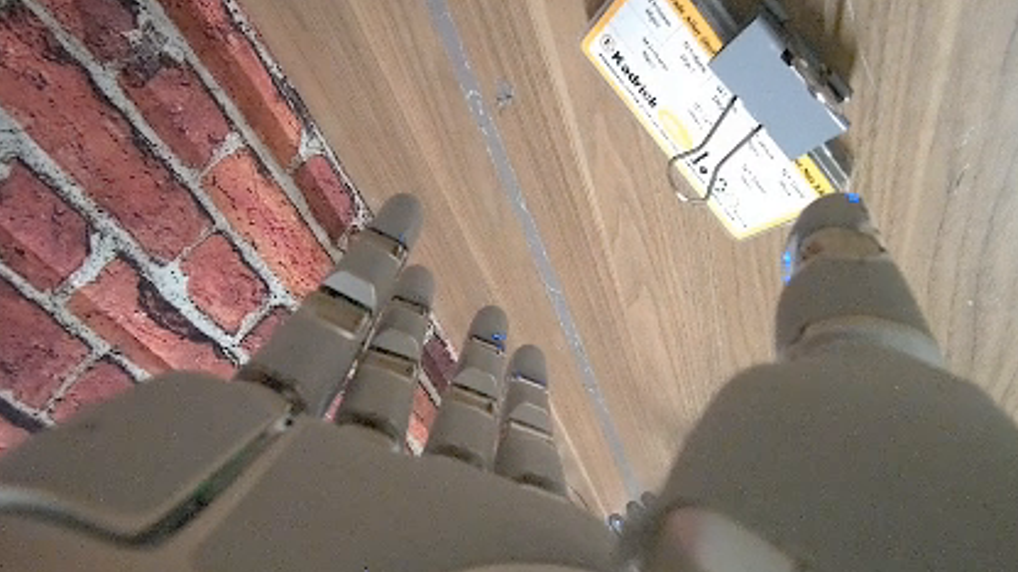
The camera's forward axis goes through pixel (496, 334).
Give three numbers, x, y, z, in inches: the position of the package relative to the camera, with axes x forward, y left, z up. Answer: 9.7, -3.4, 4.1
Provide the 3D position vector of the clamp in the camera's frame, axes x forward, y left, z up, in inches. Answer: 8.0, -4.2, 3.5
